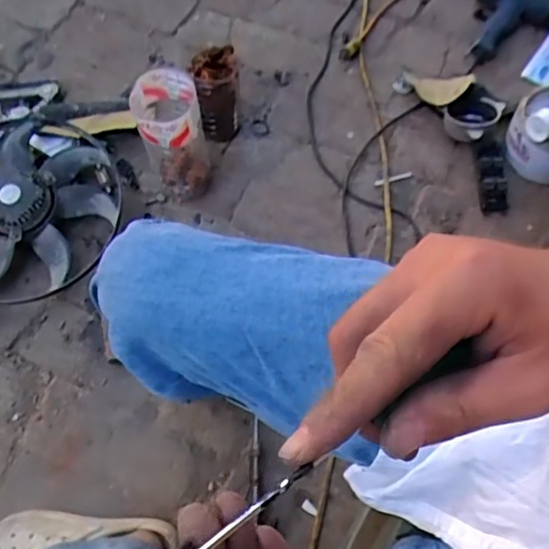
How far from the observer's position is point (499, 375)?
8.07 inches

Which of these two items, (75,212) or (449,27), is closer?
(75,212)

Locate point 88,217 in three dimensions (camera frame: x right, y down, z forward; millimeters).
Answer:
(-330, -102, 1035)

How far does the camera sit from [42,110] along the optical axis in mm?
1130

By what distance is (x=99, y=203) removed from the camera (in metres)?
1.028

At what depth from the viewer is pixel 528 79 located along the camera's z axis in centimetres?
115.9

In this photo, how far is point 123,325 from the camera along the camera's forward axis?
46.7cm

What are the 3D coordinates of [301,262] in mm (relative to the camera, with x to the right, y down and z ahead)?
(21, -9, 470)

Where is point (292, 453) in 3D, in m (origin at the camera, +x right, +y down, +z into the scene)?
(0.006, 0.058, 0.189)

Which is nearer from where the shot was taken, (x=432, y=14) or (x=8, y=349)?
(x=8, y=349)

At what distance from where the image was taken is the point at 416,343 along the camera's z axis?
0.189m

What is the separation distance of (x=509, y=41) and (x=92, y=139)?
0.855 meters

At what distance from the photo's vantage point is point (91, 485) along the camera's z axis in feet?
2.843

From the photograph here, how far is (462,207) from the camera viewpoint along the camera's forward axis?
1.047 metres

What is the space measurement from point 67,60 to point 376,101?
2.065ft

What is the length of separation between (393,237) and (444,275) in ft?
2.811

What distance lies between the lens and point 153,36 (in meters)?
1.252

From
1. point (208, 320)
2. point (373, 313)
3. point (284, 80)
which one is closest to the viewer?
point (373, 313)

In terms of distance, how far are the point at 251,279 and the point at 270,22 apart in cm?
96.4

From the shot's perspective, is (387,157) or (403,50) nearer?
(387,157)

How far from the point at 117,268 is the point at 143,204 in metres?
0.610

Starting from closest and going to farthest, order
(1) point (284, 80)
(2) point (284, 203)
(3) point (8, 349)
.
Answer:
1. (3) point (8, 349)
2. (2) point (284, 203)
3. (1) point (284, 80)

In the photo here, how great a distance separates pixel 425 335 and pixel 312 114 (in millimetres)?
1013
